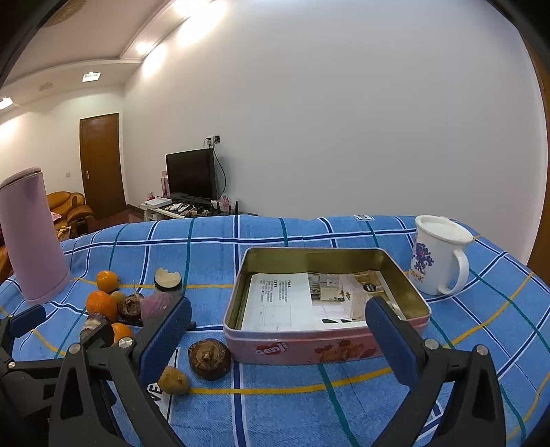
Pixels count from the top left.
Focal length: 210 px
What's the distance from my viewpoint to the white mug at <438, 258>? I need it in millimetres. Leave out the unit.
224
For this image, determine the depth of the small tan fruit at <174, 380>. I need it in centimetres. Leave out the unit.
13.0
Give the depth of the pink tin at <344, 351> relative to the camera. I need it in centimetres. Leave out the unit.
16.5
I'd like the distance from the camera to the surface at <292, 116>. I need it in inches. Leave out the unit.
48.8
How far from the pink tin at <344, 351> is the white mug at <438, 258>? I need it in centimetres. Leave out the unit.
18.5
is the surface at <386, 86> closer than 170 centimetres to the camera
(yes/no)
Yes
